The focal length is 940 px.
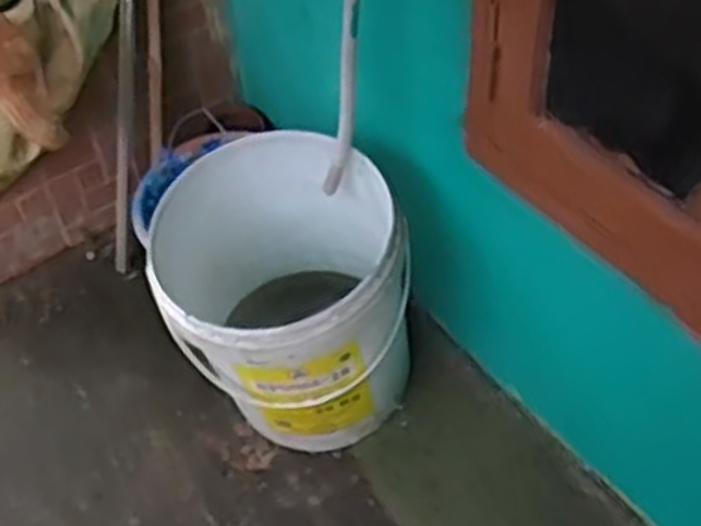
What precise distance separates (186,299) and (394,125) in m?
0.376

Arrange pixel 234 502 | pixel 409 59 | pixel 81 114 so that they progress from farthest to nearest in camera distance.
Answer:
pixel 81 114, pixel 234 502, pixel 409 59

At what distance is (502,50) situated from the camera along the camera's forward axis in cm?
103.9

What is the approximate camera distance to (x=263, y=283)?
1418mm

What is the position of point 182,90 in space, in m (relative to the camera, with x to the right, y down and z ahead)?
(-0.299, -0.306, 1.689)

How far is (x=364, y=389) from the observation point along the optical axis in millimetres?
1287

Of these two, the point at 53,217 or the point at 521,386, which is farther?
the point at 53,217

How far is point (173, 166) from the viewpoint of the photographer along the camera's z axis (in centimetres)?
156.6

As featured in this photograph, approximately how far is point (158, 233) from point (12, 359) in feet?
1.712

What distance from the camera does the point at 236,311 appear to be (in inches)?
55.20

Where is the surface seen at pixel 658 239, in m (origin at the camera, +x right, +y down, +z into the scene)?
(0.317, -0.024, 0.960)

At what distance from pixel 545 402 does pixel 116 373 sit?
676mm

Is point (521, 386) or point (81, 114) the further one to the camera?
point (81, 114)

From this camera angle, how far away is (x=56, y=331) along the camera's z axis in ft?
5.225

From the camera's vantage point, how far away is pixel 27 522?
4.445ft

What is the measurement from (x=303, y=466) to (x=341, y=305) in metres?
0.385

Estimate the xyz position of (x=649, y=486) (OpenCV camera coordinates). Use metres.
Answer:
(0.405, 0.303, 1.263)

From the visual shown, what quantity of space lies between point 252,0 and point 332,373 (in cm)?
65.0

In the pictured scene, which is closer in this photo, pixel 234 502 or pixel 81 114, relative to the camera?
pixel 234 502

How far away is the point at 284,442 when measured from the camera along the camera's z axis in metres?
1.410

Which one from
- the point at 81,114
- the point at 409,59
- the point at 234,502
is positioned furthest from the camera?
the point at 81,114

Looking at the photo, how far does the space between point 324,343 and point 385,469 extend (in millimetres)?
309

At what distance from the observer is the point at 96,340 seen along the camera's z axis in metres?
1.570
